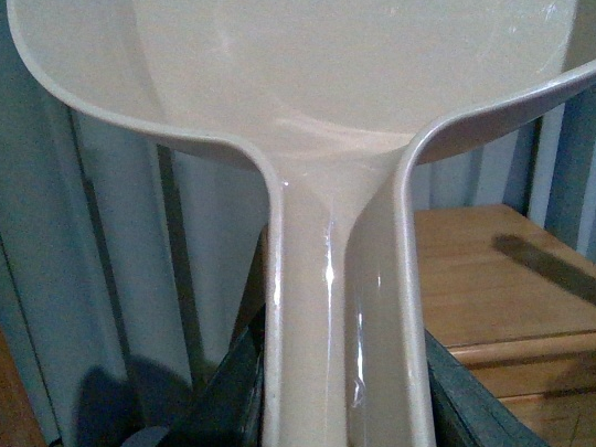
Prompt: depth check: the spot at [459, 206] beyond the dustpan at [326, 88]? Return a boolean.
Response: true

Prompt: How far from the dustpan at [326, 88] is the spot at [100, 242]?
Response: 719 mm

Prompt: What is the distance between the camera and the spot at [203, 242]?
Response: 759 mm

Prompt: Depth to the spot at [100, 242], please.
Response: 785 mm

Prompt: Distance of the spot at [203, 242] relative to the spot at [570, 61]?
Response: 666 mm

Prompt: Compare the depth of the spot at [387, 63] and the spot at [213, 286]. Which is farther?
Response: the spot at [213, 286]

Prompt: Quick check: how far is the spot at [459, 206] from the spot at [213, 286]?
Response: 507 mm

